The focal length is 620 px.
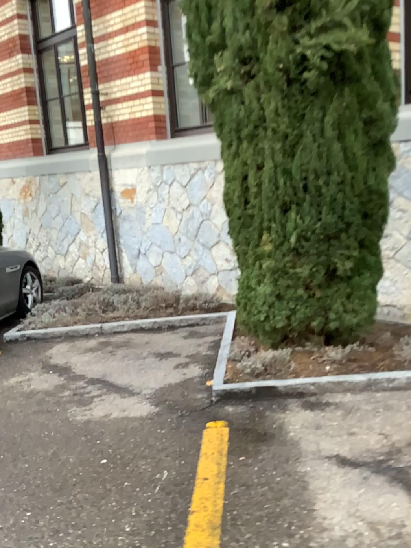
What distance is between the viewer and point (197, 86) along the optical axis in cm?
422

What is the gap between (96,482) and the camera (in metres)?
3.08

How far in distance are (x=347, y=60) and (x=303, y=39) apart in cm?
36

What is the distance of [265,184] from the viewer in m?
4.01

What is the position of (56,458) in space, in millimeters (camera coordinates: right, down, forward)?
(-817, 1010, 3408)

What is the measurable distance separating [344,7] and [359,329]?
82.1 inches

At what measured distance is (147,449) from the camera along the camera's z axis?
11.2 feet

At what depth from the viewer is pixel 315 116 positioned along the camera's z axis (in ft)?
12.5

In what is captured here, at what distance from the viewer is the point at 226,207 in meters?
4.32

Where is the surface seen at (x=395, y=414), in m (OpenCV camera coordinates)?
(1.08, 0.80, 3.50)

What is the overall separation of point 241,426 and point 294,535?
1178 millimetres

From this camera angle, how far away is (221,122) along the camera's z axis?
4.13m

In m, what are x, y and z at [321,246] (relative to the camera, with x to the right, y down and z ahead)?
(0.76, -0.18, 4.05)

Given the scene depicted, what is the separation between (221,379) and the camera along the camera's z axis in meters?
4.13

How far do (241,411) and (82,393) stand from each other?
1238 millimetres

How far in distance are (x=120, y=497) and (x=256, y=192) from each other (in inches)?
82.8

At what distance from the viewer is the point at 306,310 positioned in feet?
13.7
